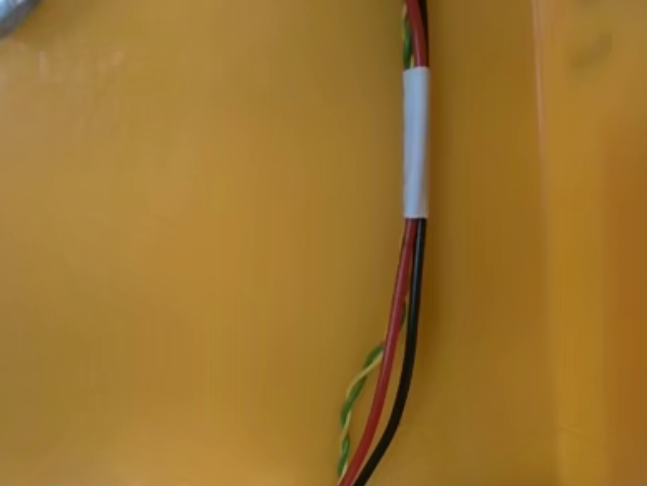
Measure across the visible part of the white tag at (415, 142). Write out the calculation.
Real size ≈ 2.3 cm
Endpoints: (415, 69), (415, 217)
Size in the image = 217 - 69 = 148 px
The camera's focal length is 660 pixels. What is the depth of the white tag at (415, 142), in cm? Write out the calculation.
Distance from the camera = focal length · real size / size in the image = 660 · 2.3 / 148 = 10.3 cm
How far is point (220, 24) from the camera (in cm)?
10.4
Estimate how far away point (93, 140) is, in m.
0.108
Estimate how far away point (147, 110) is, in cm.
10.7
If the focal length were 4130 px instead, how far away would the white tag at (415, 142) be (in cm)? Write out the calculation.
Distance from the camera = focal length · real size / size in the image = 4130 · 2.3 / 148 = 64.2 cm
